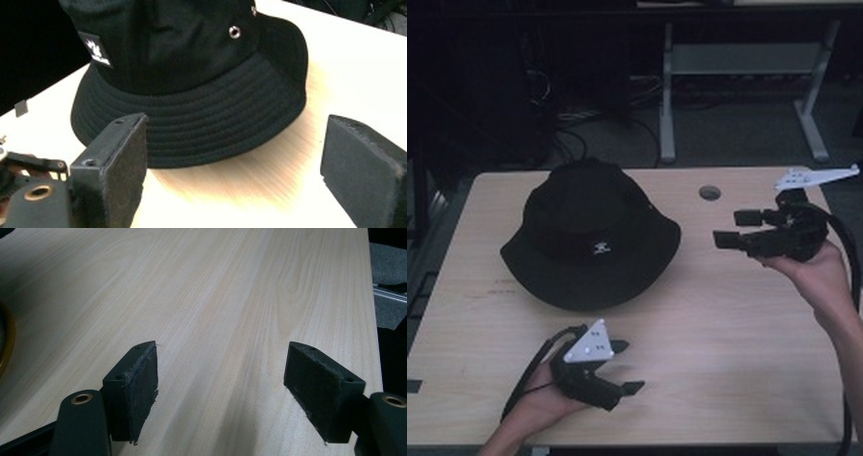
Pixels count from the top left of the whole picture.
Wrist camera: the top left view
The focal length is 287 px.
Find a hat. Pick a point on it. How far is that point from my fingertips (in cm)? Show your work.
Where the fingertips would meet: at (228, 127), depth ≈ 11.2 cm
Hat: at (191, 77), depth ≈ 23.2 cm
Ahead = object depth - fingertip depth = 23.2 - 11.2 = 12.0 cm
Right of the fingertips ≈ -2.1 cm
Down from the fingertips ≈ -3.4 cm
Straight-line distance = √(ahead² + right² + down²) = √(12.0² + (-2.1)² + (-3.4)²) = 12.6 cm
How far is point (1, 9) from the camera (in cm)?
94.6
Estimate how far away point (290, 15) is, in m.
0.526
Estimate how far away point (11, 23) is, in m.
0.979
